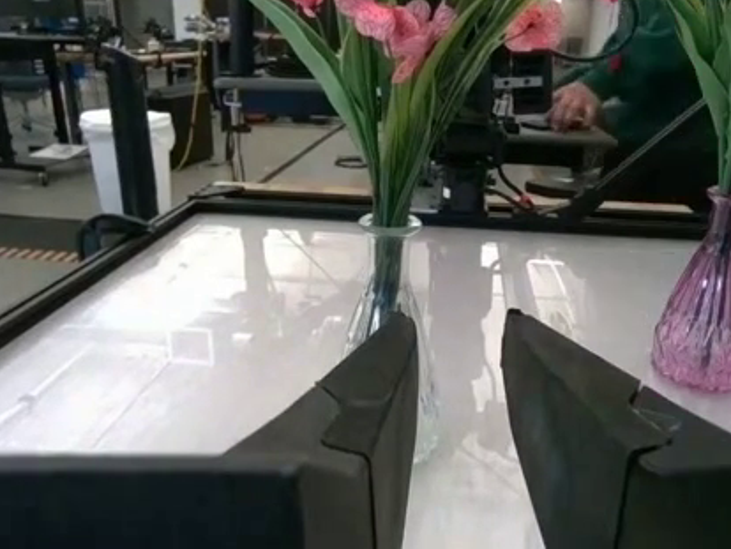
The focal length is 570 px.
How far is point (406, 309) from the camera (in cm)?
32.3
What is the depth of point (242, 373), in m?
0.43
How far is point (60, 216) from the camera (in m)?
3.54
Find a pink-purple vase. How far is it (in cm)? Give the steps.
Pixel: (701, 336)
Edge pixels: (695, 387), (726, 195)
Size in pixels = sqrt((726 - 695)^2 + (387 - 195)^2) = 194 px
True size: about 14.5 cm
Distance from the camera = focal length * true size / size in pixels = 570 * 14.5 / 194 = 42.6 cm
